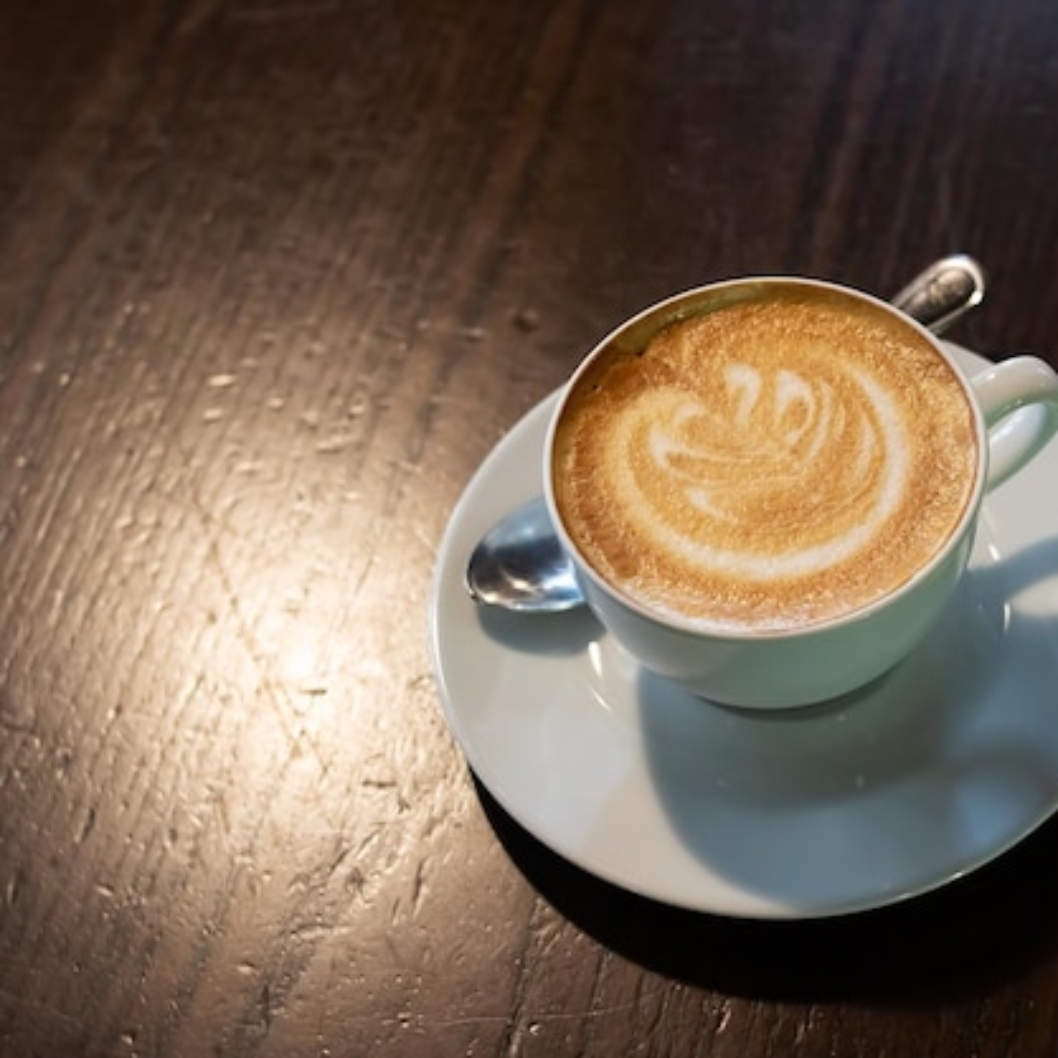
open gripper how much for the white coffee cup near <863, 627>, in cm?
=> approx. 9.7 cm
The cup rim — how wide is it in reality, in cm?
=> approx. 8.9 cm
